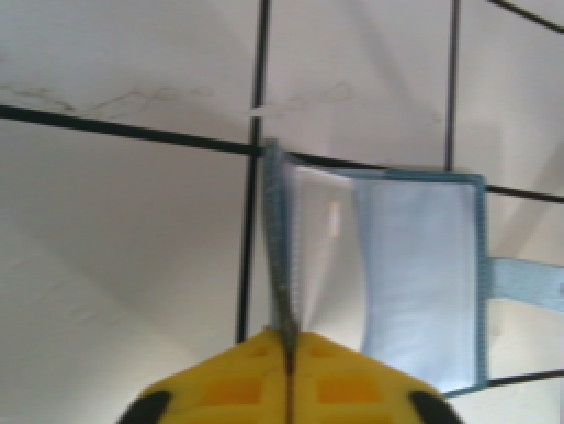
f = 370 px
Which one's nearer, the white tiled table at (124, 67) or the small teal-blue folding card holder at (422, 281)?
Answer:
The white tiled table.
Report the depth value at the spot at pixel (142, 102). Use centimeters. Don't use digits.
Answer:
Twelve centimetres.
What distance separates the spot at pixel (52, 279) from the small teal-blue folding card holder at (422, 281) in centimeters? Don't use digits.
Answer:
Fourteen centimetres.
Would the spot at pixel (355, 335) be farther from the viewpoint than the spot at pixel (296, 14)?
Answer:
No.
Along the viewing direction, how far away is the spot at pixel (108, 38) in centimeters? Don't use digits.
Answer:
Twelve centimetres.
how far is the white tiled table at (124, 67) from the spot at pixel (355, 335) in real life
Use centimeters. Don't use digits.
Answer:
Eleven centimetres.
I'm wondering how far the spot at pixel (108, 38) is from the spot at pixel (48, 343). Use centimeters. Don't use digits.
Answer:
Ten centimetres.
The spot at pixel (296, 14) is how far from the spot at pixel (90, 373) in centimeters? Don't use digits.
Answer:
Fifteen centimetres.
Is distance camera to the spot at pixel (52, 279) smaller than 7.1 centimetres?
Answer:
No.
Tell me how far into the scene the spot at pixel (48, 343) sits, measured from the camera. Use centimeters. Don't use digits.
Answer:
Eleven centimetres.
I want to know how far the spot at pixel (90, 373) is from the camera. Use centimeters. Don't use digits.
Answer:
Eleven centimetres.
